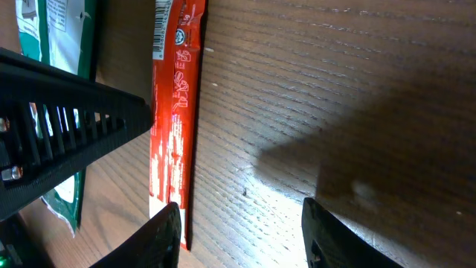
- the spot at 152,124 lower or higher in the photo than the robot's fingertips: higher
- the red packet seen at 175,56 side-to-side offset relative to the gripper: 3.1 cm left
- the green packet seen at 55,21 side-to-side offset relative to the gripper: 13.6 cm left
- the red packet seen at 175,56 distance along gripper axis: 5.7 cm
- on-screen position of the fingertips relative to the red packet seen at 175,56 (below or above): below
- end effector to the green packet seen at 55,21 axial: 12.4 cm
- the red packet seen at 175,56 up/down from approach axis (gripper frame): 5.5 cm up
